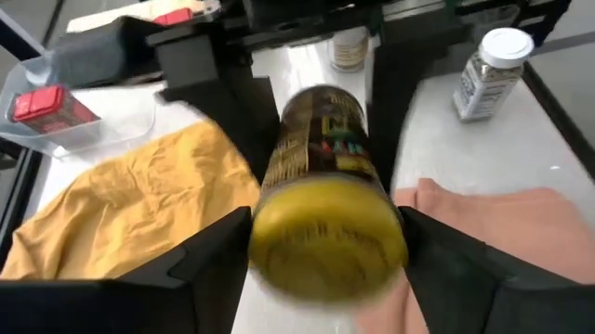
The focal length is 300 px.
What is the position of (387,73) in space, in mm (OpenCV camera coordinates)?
(28, -31, 97)

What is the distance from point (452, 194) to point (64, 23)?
2.971m

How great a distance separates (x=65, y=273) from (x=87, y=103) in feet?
0.966

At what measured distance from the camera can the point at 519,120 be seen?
374 millimetres

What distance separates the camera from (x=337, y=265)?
0.290ft

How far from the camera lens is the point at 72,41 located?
0.107 meters

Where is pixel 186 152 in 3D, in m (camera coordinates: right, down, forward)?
(-0.152, -0.023, 0.404)

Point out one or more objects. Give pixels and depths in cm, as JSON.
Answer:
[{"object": "lid", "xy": [324, 236], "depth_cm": 8.3}]

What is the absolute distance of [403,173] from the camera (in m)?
0.367

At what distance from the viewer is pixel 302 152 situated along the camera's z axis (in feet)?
0.344

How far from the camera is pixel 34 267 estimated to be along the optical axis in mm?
355

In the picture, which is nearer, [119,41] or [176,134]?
[119,41]

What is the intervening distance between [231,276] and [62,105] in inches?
18.28

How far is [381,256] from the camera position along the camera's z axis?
0.281 feet

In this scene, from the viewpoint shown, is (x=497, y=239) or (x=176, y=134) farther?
(x=176, y=134)

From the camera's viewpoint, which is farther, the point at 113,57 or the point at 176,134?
the point at 176,134

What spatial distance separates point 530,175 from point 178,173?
0.426 metres

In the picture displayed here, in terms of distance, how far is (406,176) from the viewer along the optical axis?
36.5 centimetres
